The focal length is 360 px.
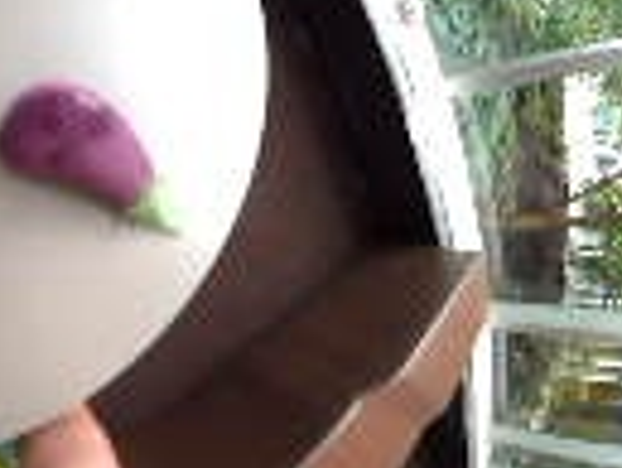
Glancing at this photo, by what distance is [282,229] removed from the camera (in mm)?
1154

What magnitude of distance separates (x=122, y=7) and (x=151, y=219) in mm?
244

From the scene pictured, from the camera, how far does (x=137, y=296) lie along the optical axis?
348 millimetres

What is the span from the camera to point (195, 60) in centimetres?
38.9

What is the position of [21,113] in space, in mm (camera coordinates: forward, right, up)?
(240, -250, 102)

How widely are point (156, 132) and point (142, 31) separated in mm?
121

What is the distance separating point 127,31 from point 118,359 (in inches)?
14.05

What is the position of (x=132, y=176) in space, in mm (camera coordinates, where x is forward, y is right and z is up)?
(316, -169, 54)

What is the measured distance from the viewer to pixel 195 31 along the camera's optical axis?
387 mm

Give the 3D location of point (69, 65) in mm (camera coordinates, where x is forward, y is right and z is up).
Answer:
(280, -233, 166)

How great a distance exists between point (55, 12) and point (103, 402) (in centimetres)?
83.4

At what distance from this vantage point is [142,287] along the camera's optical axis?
0.352 m

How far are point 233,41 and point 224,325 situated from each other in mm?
777

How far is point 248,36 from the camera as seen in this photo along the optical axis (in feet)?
1.475

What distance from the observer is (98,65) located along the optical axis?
0.993 ft

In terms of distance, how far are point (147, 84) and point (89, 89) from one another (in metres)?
0.067

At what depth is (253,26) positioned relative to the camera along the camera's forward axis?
45.5cm

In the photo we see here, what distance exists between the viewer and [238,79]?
43.9cm
